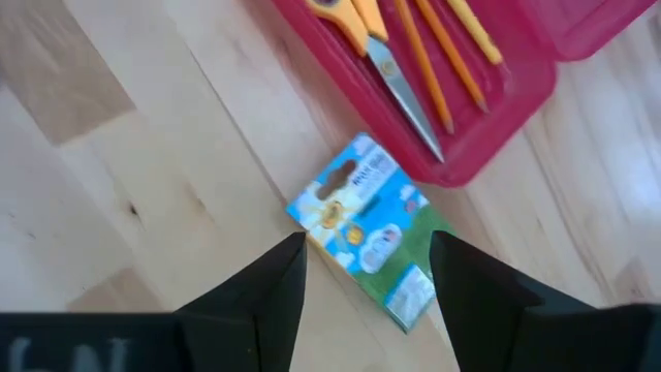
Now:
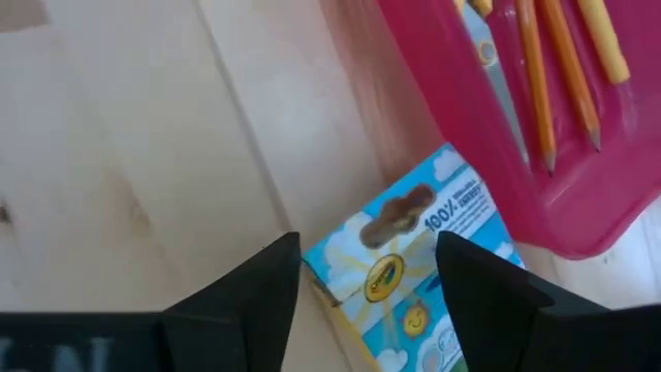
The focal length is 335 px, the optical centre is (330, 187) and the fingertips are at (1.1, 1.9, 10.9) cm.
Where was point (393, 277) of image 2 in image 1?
[337, 214]
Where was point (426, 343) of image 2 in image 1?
[364, 247]
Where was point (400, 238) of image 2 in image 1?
[337, 192]
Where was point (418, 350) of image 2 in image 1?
[360, 252]
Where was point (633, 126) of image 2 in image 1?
[511, 93]
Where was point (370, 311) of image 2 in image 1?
[327, 233]
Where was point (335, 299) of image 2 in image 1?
[305, 229]
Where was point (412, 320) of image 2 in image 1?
[353, 236]
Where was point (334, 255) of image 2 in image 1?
[302, 206]
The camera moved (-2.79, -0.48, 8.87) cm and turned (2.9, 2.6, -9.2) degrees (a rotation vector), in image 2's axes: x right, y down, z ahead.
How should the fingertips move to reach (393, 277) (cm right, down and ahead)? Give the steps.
Match in image 1: (337, 214)
Lens distortion: small
With the camera's turn undone = (337, 214) rotated by (-2.9, -2.6, 9.2) degrees = (316, 231)
Parallax in x = 316 − 393 = -77 px
Pixels from centre = 316 − 330 = -14 px
Depth = (focal length × move right − pixels from centre × move ahead) ÷ parallax = (335 × (-2.79) − (-14) × 8.87) ÷ (-77) = (-934.65 − (-124.18)) ÷ (-77) = -810.47 ÷ (-77) = 10.5 cm
Right of the camera = (x − centre x) × depth ÷ focal length = (393 − 330) × 10.5 ÷ 335 = 2.0 cm
Down from the camera = (y − centre y) × depth ÷ focal length = (277 − 187) × 10.5 ÷ 335 = 2.8 cm
From the fingertips = (right, down, depth) − fingertips = (2.0, 2.8, 10.5) − (1.1, 1.9, 10.9) = (0.9, 0.9, -0.4) cm
Between the fingers? yes
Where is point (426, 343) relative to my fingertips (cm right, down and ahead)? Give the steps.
Match in image 1: (364, 247)
Lens distortion: small
With the camera's turn undone = (364, 247) rotated by (-2.9, -2.6, 9.2) degrees = (338, 268)
Parallax in x = 338 − 426 = -88 px
Pixels from centre = 338 − 330 = 8 px
Depth = (focal length × move right − pixels from centre × move ahead) ÷ parallax = (335 × (-2.79) − 8 × 8.87) ÷ (-88) = (-934.65 − 70.96) ÷ (-88) = -1005.61 ÷ (-88) = 11.4 cm
Right of the camera = (x − centre x) × depth ÷ focal length = (426 − 330) × 11.4 ÷ 335 = 3.3 cm
Down from the camera = (y − centre y) × depth ÷ focal length = (343 − 187) × 11.4 ÷ 335 = 5.3 cm
From the fingertips = (right, down, depth) − fingertips = (3.3, 5.3, 11.4) − (1.1, 1.9, 10.9) = (2.2, 3.4, 0.5) cm
Between the fingers? no
